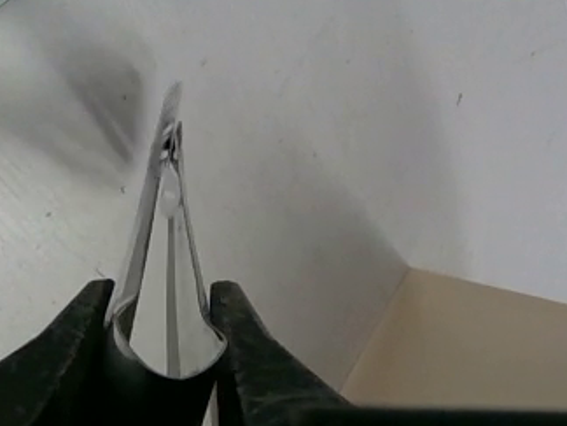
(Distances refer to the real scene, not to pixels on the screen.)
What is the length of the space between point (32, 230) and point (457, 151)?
37.0 cm

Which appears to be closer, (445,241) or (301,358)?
(301,358)

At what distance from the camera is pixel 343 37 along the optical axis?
0.448 meters

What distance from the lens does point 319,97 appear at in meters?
0.446

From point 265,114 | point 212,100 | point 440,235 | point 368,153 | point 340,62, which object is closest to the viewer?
point 212,100

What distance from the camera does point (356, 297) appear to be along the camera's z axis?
20.82 inches

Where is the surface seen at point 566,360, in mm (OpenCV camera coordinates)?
(160, 84, 414)

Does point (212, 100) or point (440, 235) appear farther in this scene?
point (440, 235)

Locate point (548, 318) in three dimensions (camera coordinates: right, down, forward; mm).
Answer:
(159, 64, 440)

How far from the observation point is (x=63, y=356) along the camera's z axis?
96 mm

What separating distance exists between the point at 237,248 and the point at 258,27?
132 mm

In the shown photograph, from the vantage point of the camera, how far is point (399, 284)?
56.6cm

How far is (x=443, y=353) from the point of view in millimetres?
486

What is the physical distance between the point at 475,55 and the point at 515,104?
8.8 cm

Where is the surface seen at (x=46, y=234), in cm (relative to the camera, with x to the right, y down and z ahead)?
(-11.7, 1.0, 32.9)

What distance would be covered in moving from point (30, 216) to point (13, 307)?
0.047 metres

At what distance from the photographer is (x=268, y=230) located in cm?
44.2

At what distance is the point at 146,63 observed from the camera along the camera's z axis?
13.64 inches

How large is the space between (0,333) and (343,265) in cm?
26.0

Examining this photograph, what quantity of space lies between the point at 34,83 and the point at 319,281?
25.7cm

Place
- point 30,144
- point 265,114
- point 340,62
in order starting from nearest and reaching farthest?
point 30,144 → point 265,114 → point 340,62

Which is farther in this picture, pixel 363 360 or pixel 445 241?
pixel 445 241

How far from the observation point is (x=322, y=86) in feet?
1.464
